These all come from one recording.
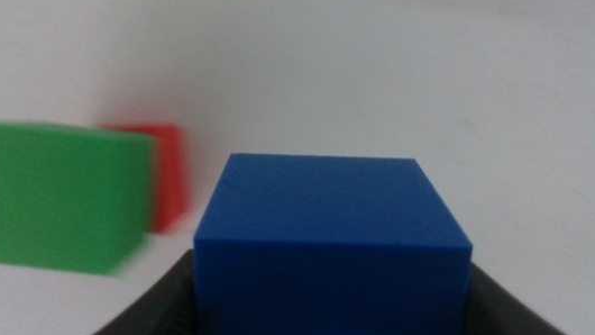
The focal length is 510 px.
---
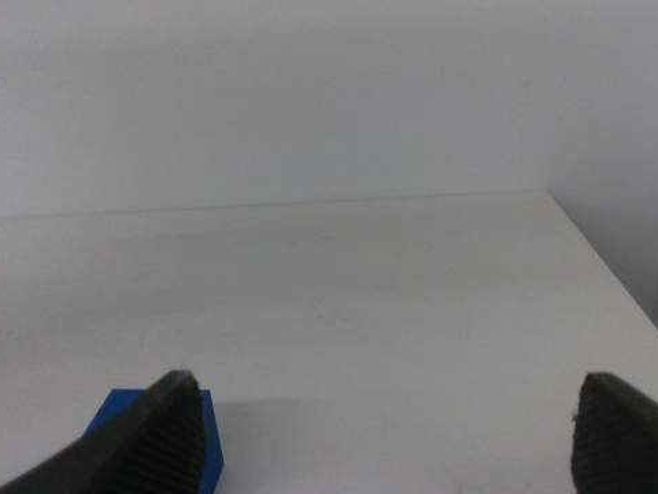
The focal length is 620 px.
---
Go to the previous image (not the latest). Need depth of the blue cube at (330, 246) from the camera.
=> 9.5 cm.
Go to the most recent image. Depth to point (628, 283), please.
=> 71.0 cm.
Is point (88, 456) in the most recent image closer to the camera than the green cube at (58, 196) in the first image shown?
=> Yes.
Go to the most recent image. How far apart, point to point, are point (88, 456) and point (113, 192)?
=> 61.8 cm.
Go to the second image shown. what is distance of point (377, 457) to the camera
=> 33.4 cm.
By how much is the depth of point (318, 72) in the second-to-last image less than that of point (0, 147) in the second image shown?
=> 35.0 cm.
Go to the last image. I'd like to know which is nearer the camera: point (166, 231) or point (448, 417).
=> Point (448, 417).
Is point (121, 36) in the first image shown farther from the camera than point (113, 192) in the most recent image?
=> No.
